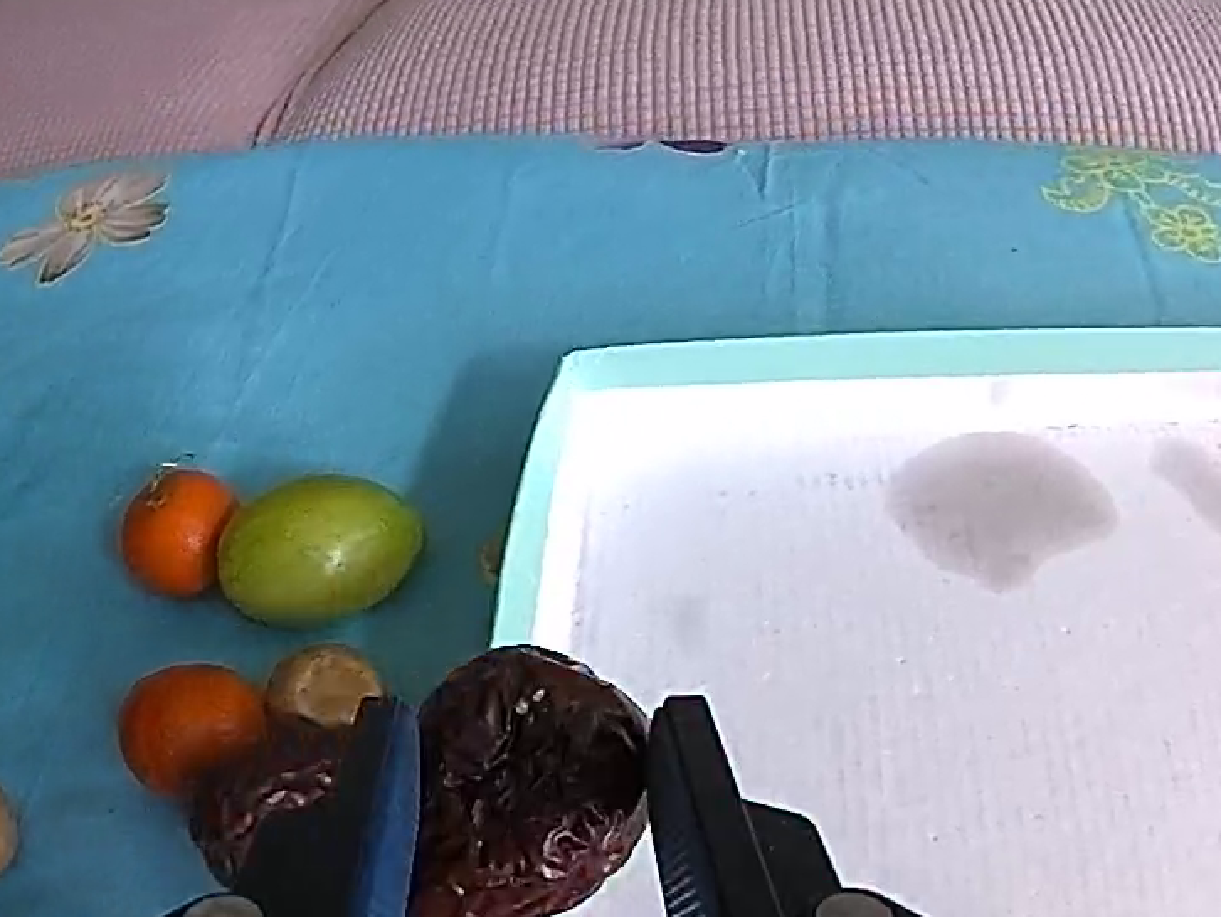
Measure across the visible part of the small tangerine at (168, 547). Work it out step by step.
True size ≈ 3.4 cm
Edges: (155, 592), (192, 468)
Size in the image = √((192 − 155)² + (592 − 468)²) = 129 px
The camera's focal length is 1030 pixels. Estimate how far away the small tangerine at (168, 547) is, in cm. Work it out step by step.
Depth = focal length × true size ÷ size in the image = 1030 × 3.4 ÷ 129 = 27.1 cm
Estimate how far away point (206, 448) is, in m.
0.31
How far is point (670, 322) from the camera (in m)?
0.31
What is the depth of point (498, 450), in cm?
28.6
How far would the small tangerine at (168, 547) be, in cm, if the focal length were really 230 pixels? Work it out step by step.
Depth = focal length × true size ÷ size in the image = 230 × 3.4 ÷ 129 = 6.1 cm
